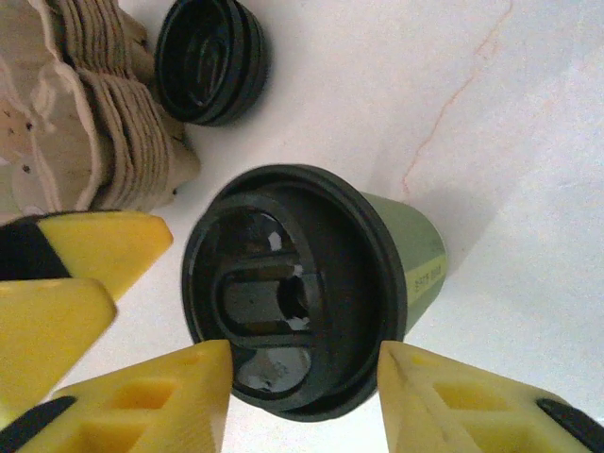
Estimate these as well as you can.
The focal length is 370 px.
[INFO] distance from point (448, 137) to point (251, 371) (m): 0.153
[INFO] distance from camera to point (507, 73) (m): 0.178
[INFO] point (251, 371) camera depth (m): 0.121
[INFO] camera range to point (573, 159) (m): 0.164
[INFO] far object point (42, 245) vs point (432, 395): point (42, 245)
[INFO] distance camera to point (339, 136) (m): 0.235
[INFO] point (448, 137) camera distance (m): 0.196
